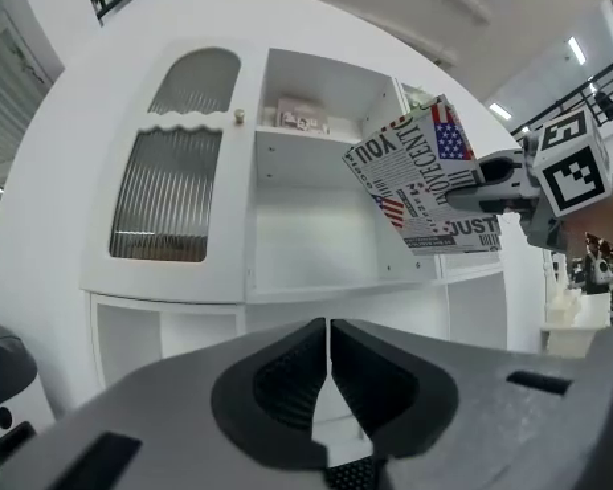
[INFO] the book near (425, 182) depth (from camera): 24.0 centimeters
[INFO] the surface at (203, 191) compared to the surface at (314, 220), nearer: the surface at (203, 191)
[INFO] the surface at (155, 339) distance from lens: 44.0 centimeters
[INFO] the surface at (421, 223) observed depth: 30.0 centimeters
